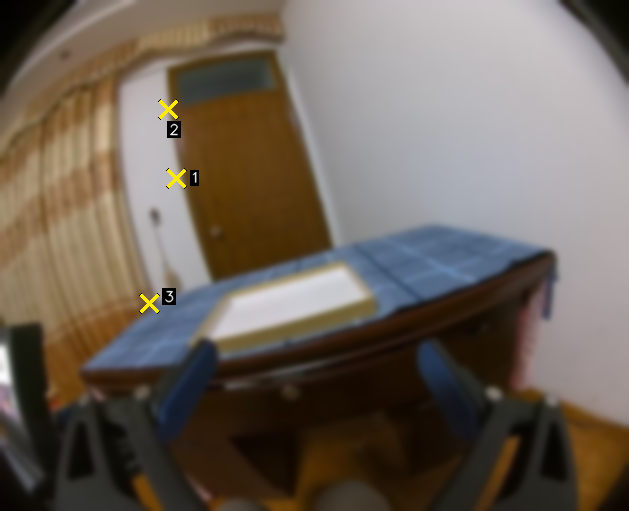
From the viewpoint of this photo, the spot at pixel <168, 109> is 1.2 m away.
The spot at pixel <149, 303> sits 1.3 m from the camera.
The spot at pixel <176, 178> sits 1.4 m from the camera.
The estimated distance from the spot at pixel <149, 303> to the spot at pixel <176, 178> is 0.9 m.
